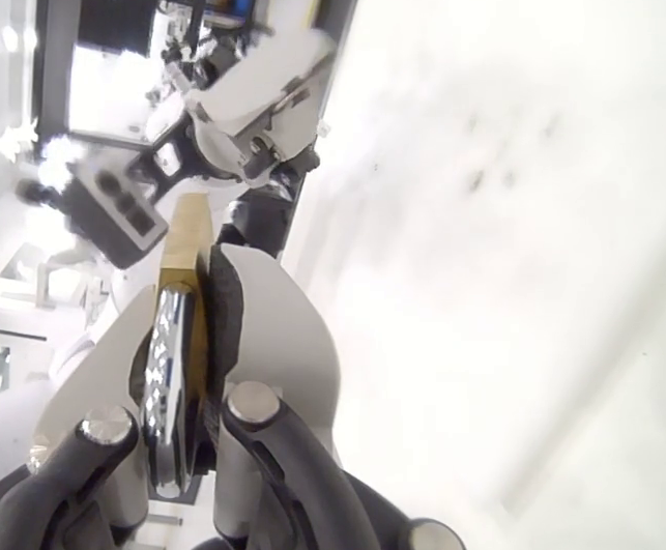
<question>What's the depth to the spot at pixel <503, 446>?
A) 229 mm
B) 341 mm</question>
<answer>A) 229 mm</answer>
<question>Which is closest to the camera between the spot at pixel <397, 417> and the spot at pixel <6, 517>?
A) the spot at pixel <397, 417>
B) the spot at pixel <6, 517></question>
<answer>B) the spot at pixel <6, 517></answer>
<question>What's the distance from my viewpoint to the spot at pixel <257, 289>?
A) 41 mm
B) 113 mm
C) 25 mm
D) 68 mm</question>
<answer>B) 113 mm</answer>
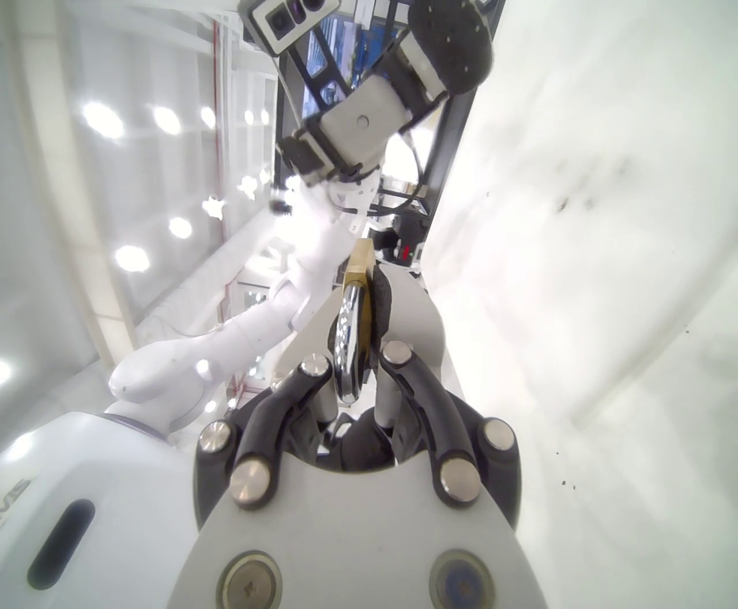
<question>What's the depth to the spot at pixel <492, 434>?
A) 72 mm
B) 120 mm</question>
<answer>A) 72 mm</answer>
<question>Which is closest to the camera between the spot at pixel <182, 145> and the spot at pixel <663, 380>?
A) the spot at pixel <663, 380>
B) the spot at pixel <182, 145></question>
<answer>A) the spot at pixel <663, 380></answer>
<question>What's the distance from my viewpoint to the spot at pixel <573, 179>?
A) 373 mm
B) 195 mm
C) 102 mm</question>
<answer>B) 195 mm</answer>
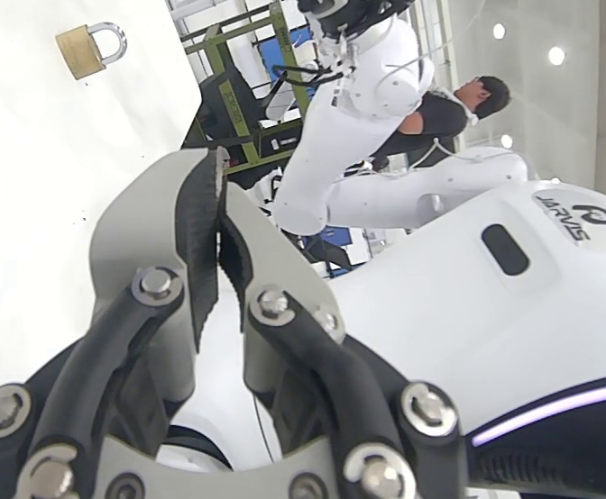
<question>What's the depth to the spot at pixel <71, 13>?
A) 665 mm
B) 387 mm</question>
<answer>B) 387 mm</answer>
<question>Which is closest to the camera between the spot at pixel <568, 22> and the spot at pixel <261, 139>?
A) the spot at pixel <261, 139>
B) the spot at pixel <568, 22></question>
<answer>A) the spot at pixel <261, 139></answer>
<question>What's the distance from my viewpoint to the spot at pixel <134, 371>?
A) 53 mm
B) 81 mm
C) 124 mm
D) 35 mm</question>
<answer>B) 81 mm</answer>
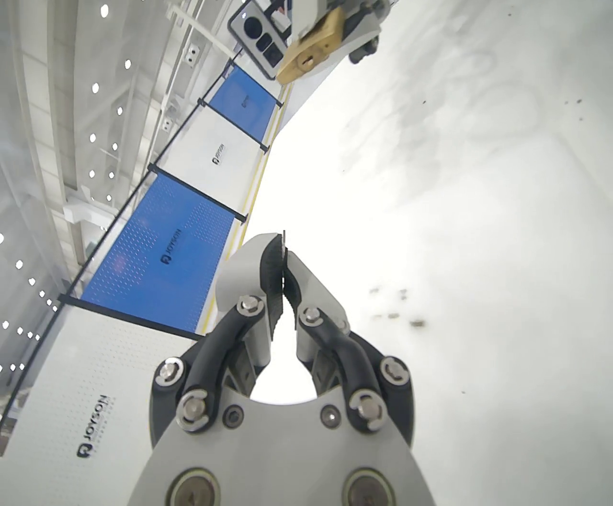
<question>What's the depth to the spot at pixel <113, 263>?
A) 3113 mm
B) 1055 mm
C) 1813 mm</question>
<answer>C) 1813 mm</answer>
<question>Which is closest to the camera between the spot at pixel <155, 40> and the spot at pixel <380, 93>?
A) the spot at pixel <380, 93>
B) the spot at pixel <155, 40></question>
<answer>A) the spot at pixel <380, 93></answer>
<question>What's the distance from my viewpoint to the spot at pixel <186, 287>?
A) 2132 mm
B) 494 mm
C) 1026 mm
D) 4429 mm</question>
<answer>A) 2132 mm</answer>
